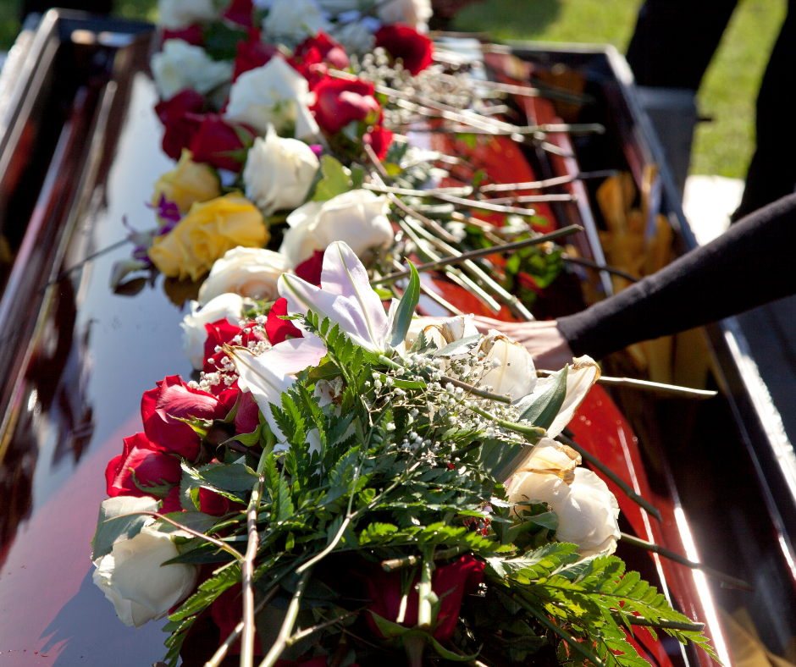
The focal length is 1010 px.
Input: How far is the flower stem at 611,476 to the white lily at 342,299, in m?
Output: Roughly 0.212m in a straight line.
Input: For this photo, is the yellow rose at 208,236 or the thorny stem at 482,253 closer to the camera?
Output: The thorny stem is closer.
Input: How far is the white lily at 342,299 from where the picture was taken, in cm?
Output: Its depth is about 55.2cm.
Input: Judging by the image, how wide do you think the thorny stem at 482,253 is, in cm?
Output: Best guess: 0.5cm.
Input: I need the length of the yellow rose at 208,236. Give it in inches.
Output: Around 3.7in, longest side.
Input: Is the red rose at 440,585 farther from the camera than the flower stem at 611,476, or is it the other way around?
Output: the flower stem
